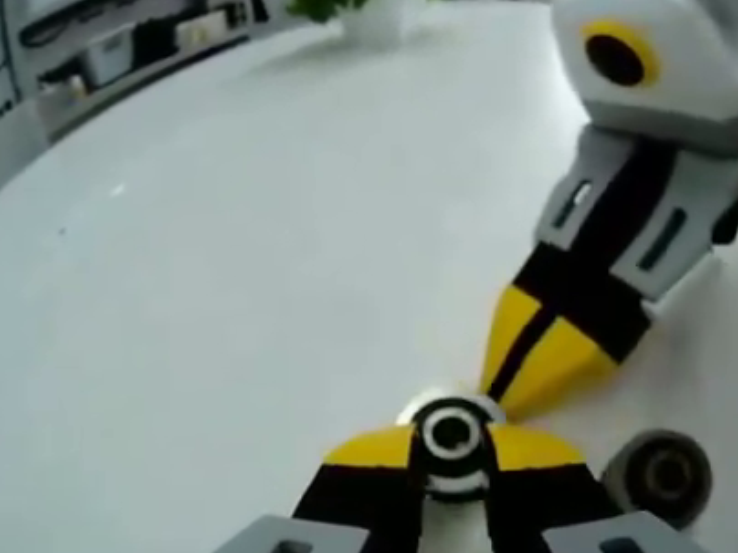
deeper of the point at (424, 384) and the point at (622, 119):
The point at (424, 384)
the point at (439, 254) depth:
21.4 cm
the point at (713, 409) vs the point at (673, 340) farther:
The point at (673, 340)
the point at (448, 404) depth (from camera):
12.9 cm
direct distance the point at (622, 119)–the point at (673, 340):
11.0 cm
